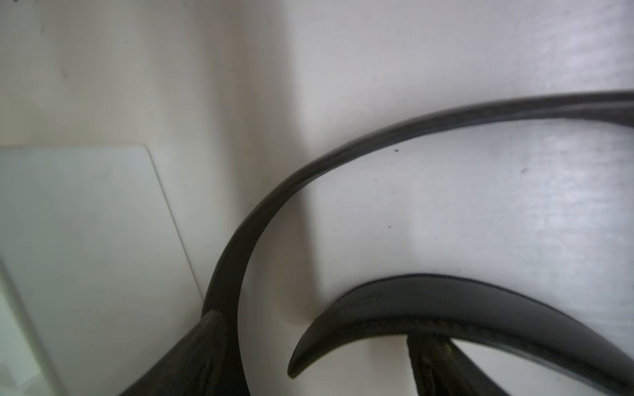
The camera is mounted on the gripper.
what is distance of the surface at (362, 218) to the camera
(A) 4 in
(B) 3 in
(A) 4 in

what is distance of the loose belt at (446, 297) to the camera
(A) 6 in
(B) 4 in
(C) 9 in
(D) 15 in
(B) 4 in

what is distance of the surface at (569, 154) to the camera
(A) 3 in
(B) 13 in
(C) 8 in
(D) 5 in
(A) 3 in

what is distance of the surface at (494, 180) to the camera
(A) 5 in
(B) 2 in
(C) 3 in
(C) 3 in

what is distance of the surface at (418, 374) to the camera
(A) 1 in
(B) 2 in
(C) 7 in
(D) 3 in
(D) 3 in

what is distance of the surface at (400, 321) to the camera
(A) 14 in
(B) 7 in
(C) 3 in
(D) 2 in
(C) 3 in

